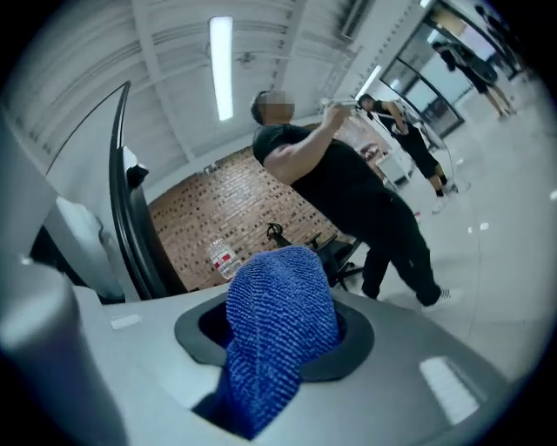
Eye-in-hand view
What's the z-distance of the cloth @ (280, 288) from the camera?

roughly 6.5 centimetres

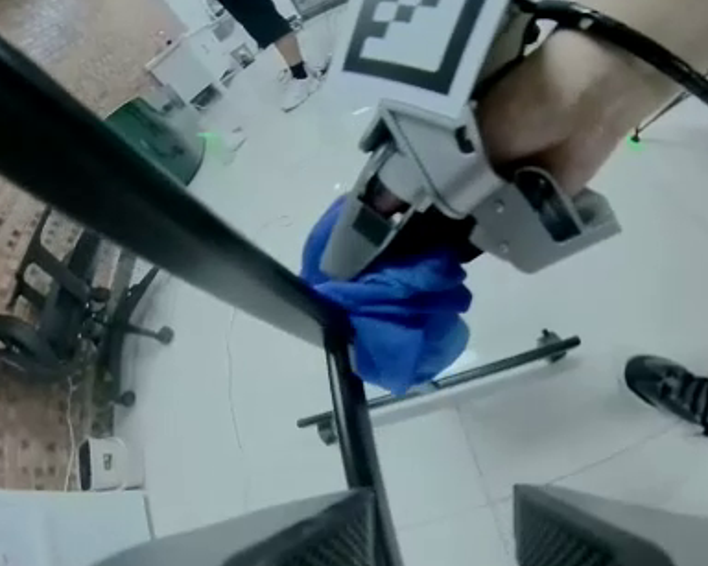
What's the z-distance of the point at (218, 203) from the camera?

roughly 130.2 centimetres

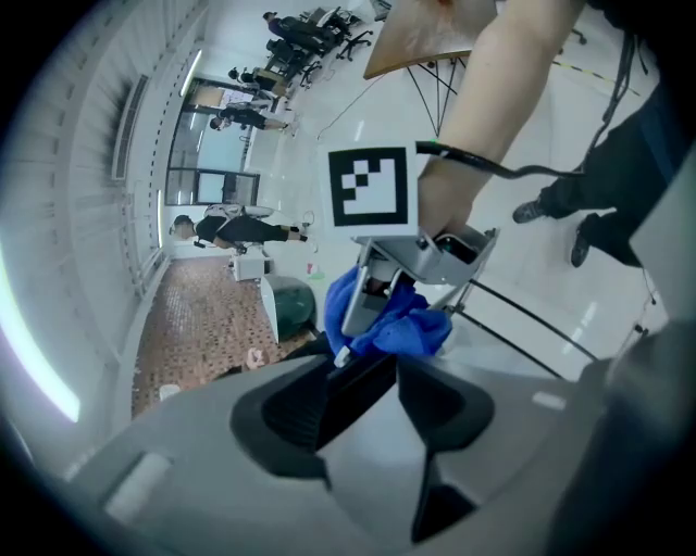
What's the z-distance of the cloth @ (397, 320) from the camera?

roughly 16.0 centimetres

